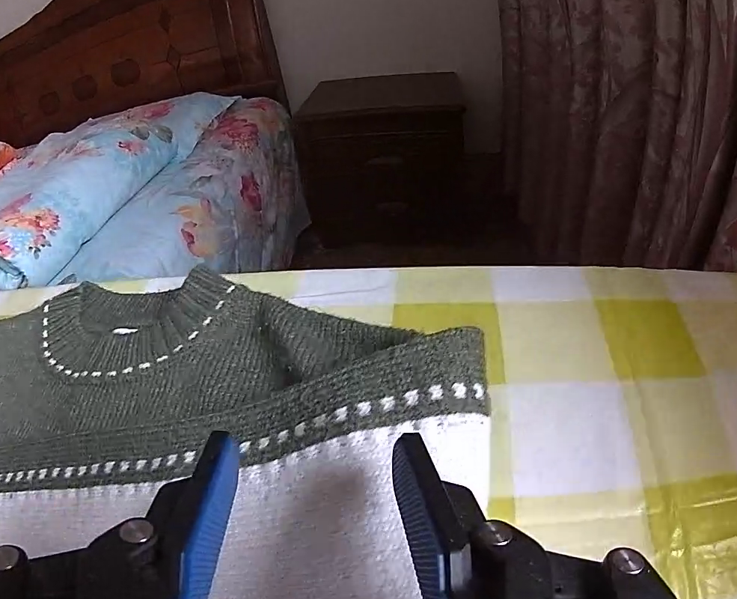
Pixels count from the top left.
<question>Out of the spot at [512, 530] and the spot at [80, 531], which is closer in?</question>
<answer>It looks like the spot at [512, 530] is nearer.</answer>
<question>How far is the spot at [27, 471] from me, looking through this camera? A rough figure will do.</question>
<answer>Its depth is about 17 cm.</answer>
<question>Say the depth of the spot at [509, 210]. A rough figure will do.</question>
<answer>Roughly 137 cm from the viewpoint.</answer>
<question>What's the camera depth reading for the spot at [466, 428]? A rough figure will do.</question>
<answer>Around 16 cm.</answer>
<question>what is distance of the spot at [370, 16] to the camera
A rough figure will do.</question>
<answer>I'd say 129 cm.</answer>
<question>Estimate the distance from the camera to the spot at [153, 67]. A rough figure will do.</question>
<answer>It's about 133 cm away.</answer>
